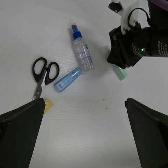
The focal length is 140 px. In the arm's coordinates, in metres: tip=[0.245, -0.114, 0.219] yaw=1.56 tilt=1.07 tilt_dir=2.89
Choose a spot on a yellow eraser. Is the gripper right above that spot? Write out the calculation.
Yellow eraser: pixel (49, 104)
Where the gripper would land: (54, 102)
Offset right in the image ≈ -0.015 m
Offset up in the image ≈ -0.003 m
Image right, in the arm's axes = (cos(yaw), sin(yaw)) = (cos(1.56), sin(1.56)) = (0.011, 1.000)
Image up, in the arm's axes = (-sin(yaw), cos(yaw)) = (-1.000, 0.011)
Move = offset right × image right + offset up × image up = -0.015 × (0.011, 1.000) + (-0.003) × (-1.000, 0.011) = (0.003, -0.015) m
Target = tip + move = (0.245, -0.114) + (0.003, -0.015) = (0.248, -0.129) m
Length of the move = √(0.003² + (-0.015)²) = 0.015 m
Lined up (within 0.02 m)? 0.015 < 0.02, so yes
